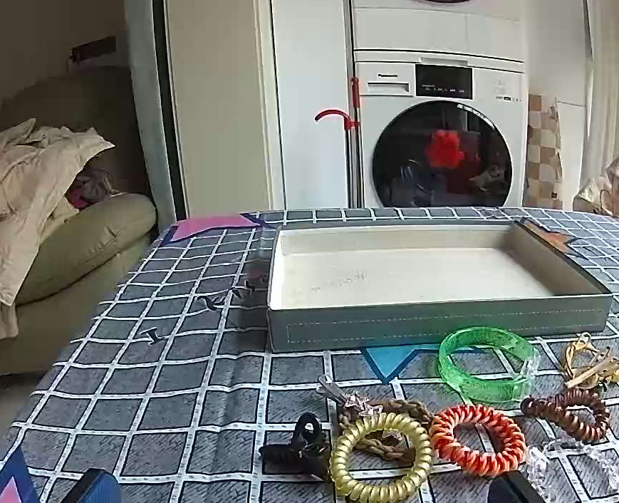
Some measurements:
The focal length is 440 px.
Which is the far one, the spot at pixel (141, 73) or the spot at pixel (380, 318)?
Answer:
the spot at pixel (141, 73)
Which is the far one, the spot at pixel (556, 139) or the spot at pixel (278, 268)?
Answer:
the spot at pixel (556, 139)
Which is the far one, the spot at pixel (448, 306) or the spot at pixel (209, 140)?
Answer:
the spot at pixel (209, 140)
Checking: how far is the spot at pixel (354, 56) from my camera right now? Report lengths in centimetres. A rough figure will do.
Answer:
137 cm
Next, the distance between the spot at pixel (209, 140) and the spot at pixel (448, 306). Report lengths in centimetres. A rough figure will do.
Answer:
106 cm
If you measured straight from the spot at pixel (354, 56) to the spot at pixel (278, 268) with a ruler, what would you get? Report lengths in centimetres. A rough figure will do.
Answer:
116 cm
